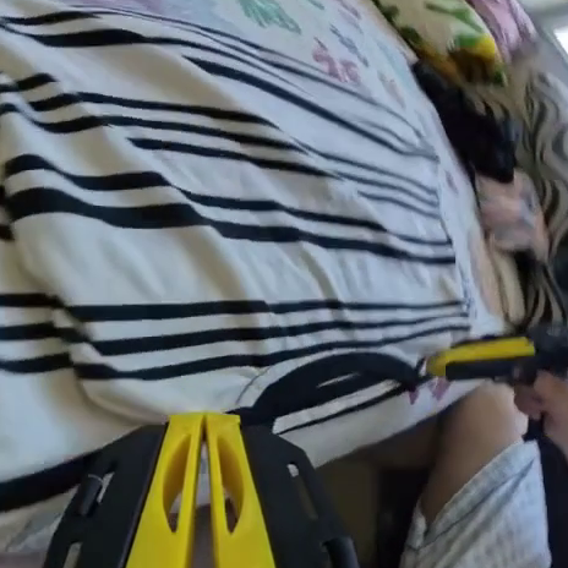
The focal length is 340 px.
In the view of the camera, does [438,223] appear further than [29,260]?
Yes

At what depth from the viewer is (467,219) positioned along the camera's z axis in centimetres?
71.8

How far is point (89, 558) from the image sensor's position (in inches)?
1.86

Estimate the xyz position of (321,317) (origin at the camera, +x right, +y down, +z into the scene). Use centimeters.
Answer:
(3.1, 2.6, 28.6)

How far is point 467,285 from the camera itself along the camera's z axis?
23.24 inches

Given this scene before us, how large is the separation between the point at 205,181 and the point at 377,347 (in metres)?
0.212

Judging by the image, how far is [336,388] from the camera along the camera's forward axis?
284 mm

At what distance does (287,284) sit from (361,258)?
4.16 inches

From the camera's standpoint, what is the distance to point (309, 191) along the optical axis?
1.013 ft

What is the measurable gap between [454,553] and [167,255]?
42.6 centimetres

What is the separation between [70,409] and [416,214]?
44.4 cm

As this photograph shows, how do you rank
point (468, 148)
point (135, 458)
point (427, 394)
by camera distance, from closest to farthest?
1. point (135, 458)
2. point (427, 394)
3. point (468, 148)

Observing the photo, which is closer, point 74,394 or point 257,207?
point 74,394

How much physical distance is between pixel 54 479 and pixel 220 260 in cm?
16.0

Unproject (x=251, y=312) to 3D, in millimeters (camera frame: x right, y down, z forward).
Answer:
(-22, 19, 234)

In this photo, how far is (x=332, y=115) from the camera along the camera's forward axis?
1.237ft

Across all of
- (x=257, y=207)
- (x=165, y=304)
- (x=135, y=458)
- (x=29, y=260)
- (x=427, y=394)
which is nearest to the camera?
(x=135, y=458)

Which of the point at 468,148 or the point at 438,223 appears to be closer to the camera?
the point at 438,223

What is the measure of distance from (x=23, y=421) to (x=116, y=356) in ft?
0.189

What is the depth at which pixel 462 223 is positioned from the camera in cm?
67.8

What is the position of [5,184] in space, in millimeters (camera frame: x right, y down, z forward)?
(-138, -66, 145)

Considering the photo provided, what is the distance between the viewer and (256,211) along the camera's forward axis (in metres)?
0.265

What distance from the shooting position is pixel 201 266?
21.3cm
